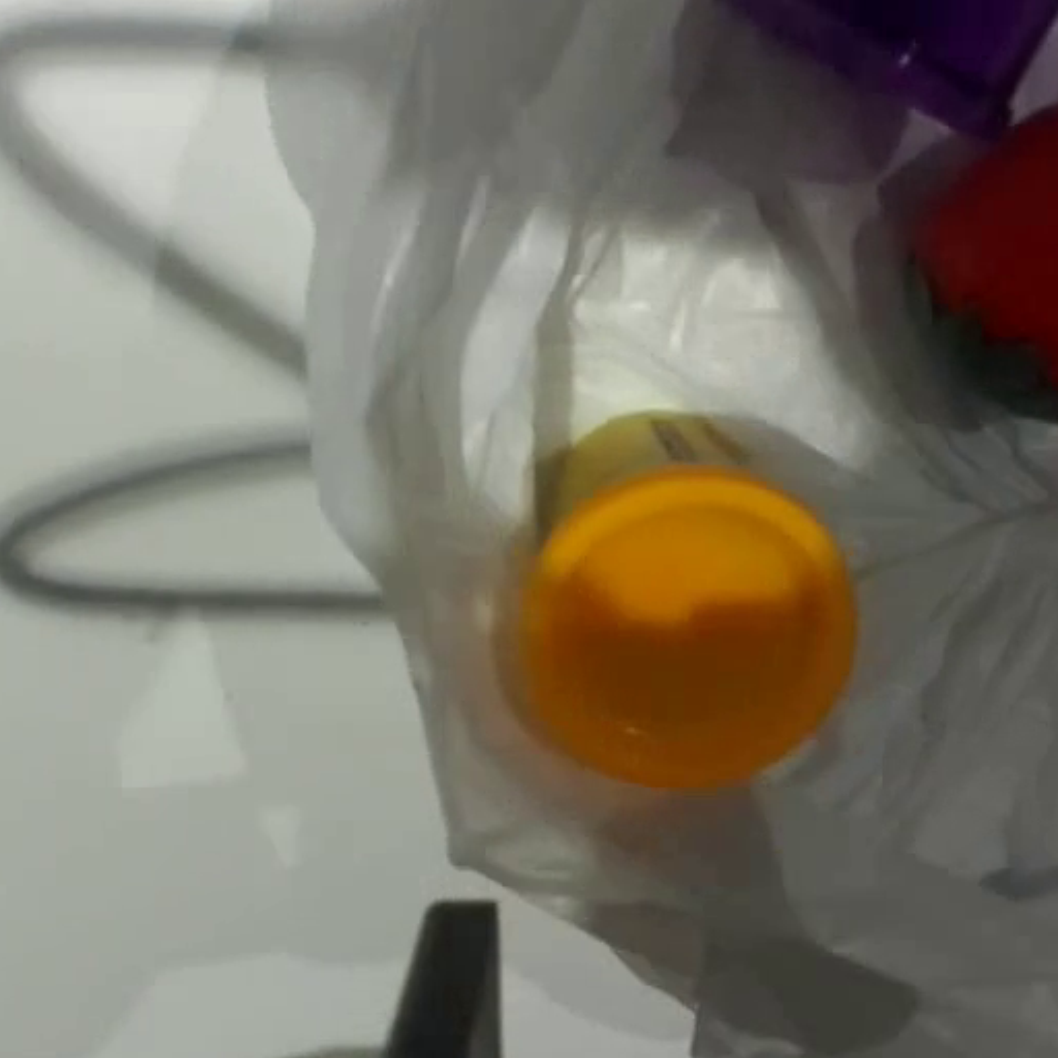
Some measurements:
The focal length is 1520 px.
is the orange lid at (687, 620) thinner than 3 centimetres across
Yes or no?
no

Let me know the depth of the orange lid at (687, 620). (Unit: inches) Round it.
roughly 9 inches

